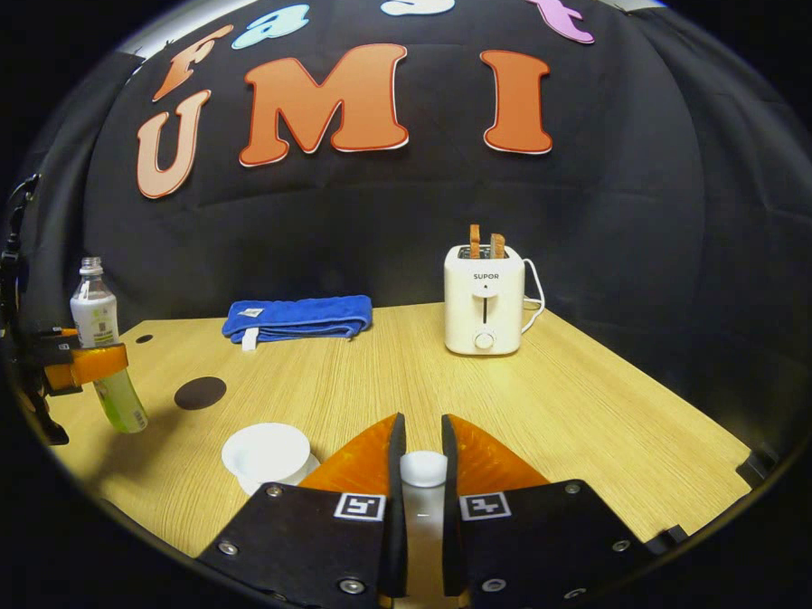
Question: Would the cup have a bigger row number than the toaster in an image array where row 0 is the top?
(A) no
(B) yes
Answer: (B)

Question: Suppose the image is rotated so its right edge becomes the top edge. Would the cup be above or below the toaster?
(A) above
(B) below
Answer: (B)

Question: If this photo were flipped vertically, top to bottom, would the toaster be on the left or right side of the cup?
(A) right
(B) left
Answer: (A)

Question: A caption banner slides in from one edge of the photo. From which edge, bottom or top, must it come to cover the toaster before the cup?
(A) bottom
(B) top
Answer: (B)

Question: Suppose one were moved onto the camera's line of sight to the other, both keeping their distances. Which of the cup or the toaster would be blocked?
(A) the toaster
(B) the cup
Answer: (A)

